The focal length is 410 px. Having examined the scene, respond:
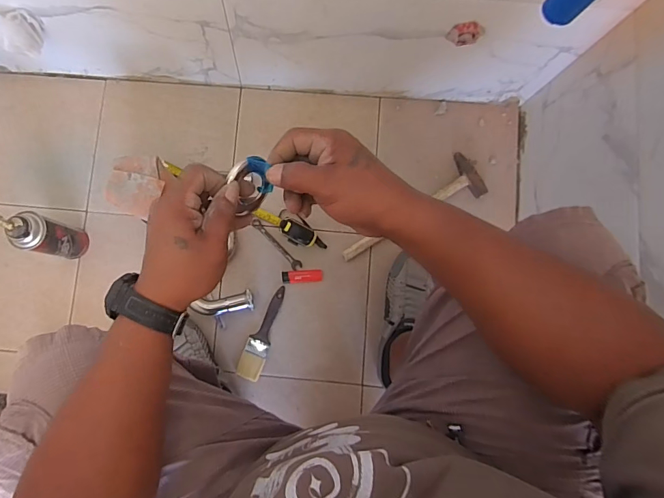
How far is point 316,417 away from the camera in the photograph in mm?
809

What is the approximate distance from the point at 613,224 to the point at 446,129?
377 millimetres

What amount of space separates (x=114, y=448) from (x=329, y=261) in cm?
58.6

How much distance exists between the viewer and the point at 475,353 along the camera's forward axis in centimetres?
43.3

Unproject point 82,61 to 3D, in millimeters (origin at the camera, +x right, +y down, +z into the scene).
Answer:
(-528, -397, 804)

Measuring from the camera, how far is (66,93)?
83.1cm

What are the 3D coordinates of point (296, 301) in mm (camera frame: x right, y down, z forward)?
(-76, 106, 832)

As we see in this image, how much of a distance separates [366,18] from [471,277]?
51.1cm

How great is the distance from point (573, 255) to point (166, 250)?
1.190 ft

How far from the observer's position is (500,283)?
333mm

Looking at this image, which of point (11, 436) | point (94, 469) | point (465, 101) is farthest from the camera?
point (465, 101)

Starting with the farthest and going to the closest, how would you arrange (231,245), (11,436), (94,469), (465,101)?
(465,101) → (231,245) → (11,436) → (94,469)

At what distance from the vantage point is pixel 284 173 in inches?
13.76

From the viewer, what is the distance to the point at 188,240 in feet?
1.053

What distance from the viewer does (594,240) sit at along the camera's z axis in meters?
0.419

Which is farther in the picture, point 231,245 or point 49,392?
point 231,245

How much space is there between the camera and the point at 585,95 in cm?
73.5

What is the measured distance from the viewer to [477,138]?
0.915 metres

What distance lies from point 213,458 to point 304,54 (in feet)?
2.247

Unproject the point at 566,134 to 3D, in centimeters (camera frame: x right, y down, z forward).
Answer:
(39.9, -19.9, 76.9)

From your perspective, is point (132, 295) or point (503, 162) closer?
point (132, 295)

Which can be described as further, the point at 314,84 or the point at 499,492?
the point at 314,84

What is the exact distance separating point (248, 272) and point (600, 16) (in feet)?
2.322
